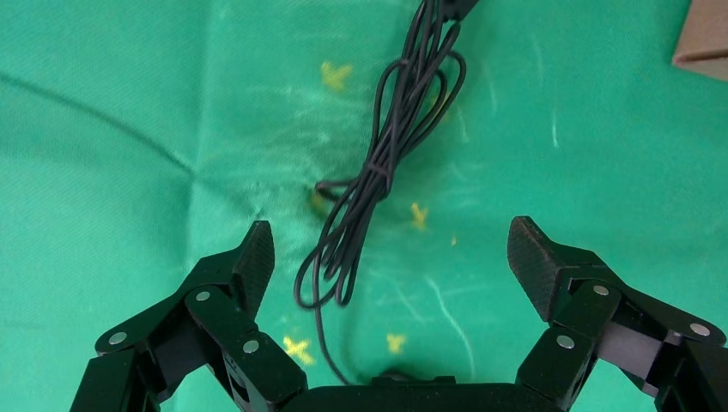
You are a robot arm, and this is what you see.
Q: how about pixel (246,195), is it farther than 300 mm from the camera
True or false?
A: False.
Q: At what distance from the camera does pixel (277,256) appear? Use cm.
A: Approx. 19.6 cm.
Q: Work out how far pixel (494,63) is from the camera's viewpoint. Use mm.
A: Approx. 188 mm.
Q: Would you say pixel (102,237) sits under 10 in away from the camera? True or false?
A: True.
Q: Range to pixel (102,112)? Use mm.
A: Approx. 161 mm.
